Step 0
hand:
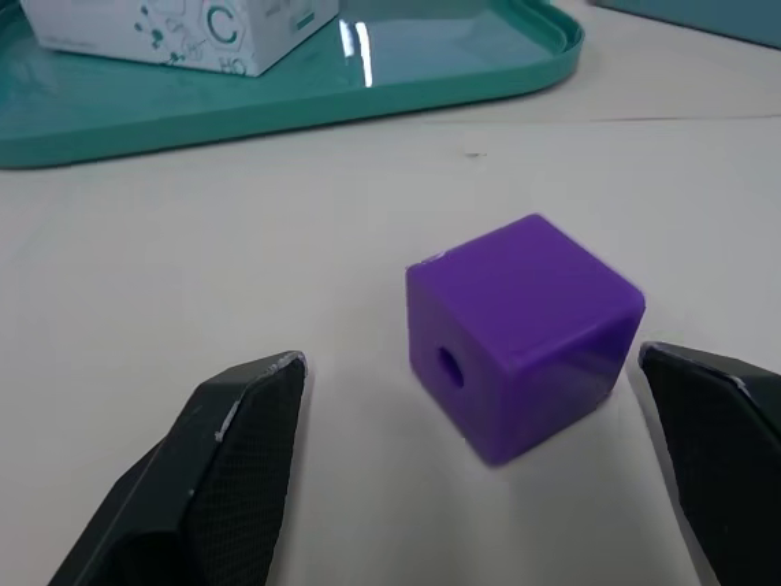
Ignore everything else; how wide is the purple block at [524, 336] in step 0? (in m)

around 0.041 m

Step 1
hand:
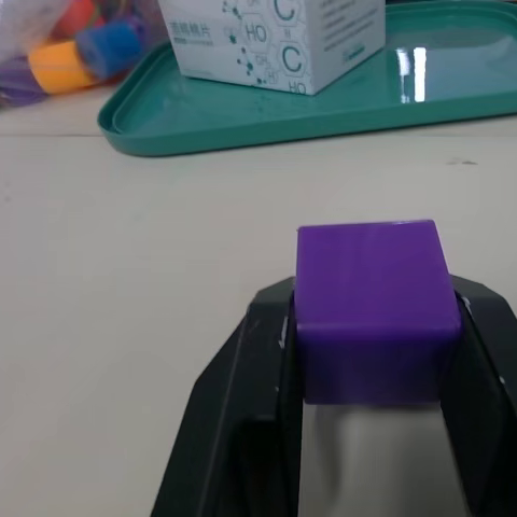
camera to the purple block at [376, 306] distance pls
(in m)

around 0.074 m

